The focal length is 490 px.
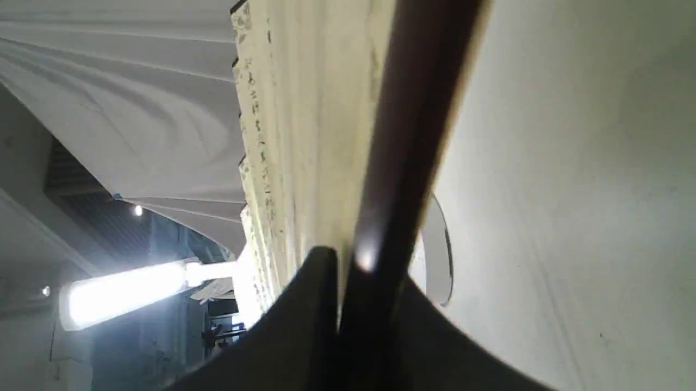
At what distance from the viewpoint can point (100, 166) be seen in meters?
1.96

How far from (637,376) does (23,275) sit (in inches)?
188.66

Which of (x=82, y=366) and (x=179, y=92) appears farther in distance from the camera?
(x=82, y=366)

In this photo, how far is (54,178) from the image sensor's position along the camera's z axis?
3.93 meters

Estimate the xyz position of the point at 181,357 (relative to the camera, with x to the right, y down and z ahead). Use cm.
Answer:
(-202.9, 222.0, 590.2)

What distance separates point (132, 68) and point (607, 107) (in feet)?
4.71

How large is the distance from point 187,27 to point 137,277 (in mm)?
974

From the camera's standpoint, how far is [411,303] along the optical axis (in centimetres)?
8.9

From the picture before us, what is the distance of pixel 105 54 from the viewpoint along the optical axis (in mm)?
1375

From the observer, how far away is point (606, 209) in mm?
271

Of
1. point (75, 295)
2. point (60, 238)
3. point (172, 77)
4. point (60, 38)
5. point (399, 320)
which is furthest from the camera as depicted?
point (60, 238)

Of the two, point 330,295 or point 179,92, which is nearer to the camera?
point 330,295

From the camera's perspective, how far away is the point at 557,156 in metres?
0.31

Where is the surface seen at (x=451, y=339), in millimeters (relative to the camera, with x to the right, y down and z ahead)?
(15, 26, 76)

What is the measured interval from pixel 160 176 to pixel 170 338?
173.18 inches

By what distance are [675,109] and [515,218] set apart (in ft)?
0.61

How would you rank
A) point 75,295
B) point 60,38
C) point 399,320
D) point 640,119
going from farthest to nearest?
point 60,38, point 75,295, point 640,119, point 399,320

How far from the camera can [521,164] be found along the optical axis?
1.197 ft

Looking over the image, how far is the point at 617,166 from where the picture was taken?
0.26 meters

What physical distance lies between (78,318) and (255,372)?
1.354 ft

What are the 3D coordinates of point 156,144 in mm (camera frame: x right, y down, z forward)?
(-733, -94, 1860)

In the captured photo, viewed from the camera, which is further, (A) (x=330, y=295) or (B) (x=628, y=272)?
(B) (x=628, y=272)

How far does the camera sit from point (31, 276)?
13.635 feet
